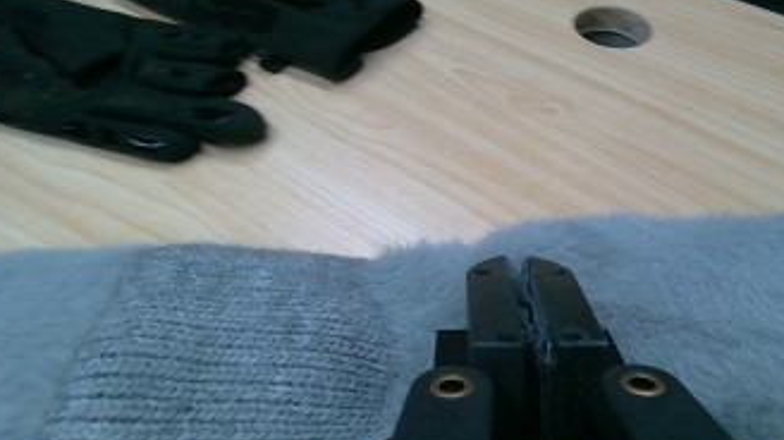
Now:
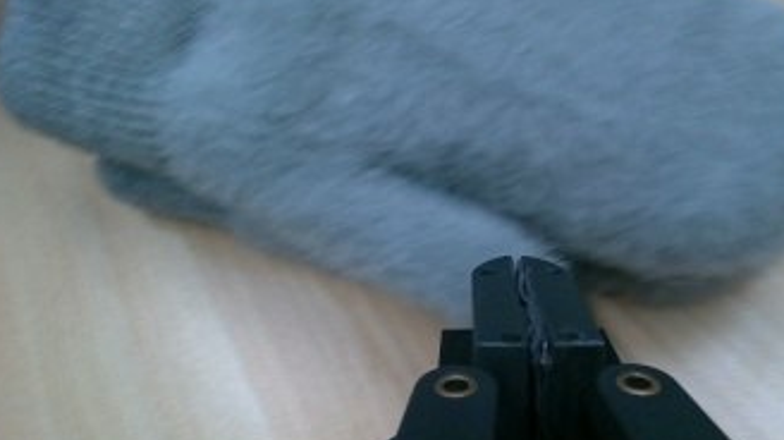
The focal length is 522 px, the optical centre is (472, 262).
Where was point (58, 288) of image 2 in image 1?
out of view
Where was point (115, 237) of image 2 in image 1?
out of view
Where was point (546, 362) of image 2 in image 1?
on the gripper
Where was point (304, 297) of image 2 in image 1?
out of view
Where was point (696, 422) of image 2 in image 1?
on the gripper
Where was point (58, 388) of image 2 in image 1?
out of view
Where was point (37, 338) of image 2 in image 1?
out of view
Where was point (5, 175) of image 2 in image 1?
out of view
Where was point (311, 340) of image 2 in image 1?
out of view
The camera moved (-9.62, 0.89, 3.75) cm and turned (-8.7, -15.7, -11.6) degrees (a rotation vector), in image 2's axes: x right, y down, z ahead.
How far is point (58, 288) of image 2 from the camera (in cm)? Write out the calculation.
In image 1: out of view, so can't triangulate
Estimated depth ≈ 18.3 cm
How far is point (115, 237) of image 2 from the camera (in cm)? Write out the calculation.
In image 1: out of view, so can't triangulate
Estimated depth ≈ 19.1 cm
